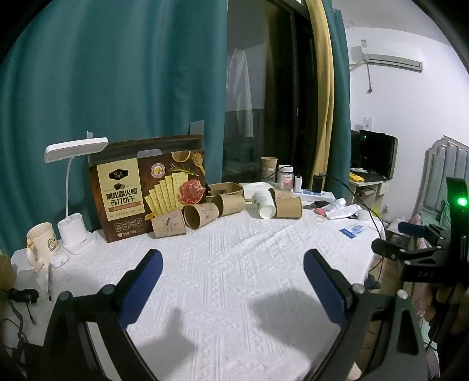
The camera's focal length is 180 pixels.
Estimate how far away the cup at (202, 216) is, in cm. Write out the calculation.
True size ≈ 6.3 cm
Edge pixels: (196, 204), (206, 224)
Size in the image = sqrt((206 - 196)^2 + (224 - 204)^2) = 22 px
Depth = focal length * true size / size in the image = 180 * 6.3 / 22 = 51.5 cm
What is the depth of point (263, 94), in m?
1.29
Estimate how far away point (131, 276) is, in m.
0.08
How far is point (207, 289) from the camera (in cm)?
30.8
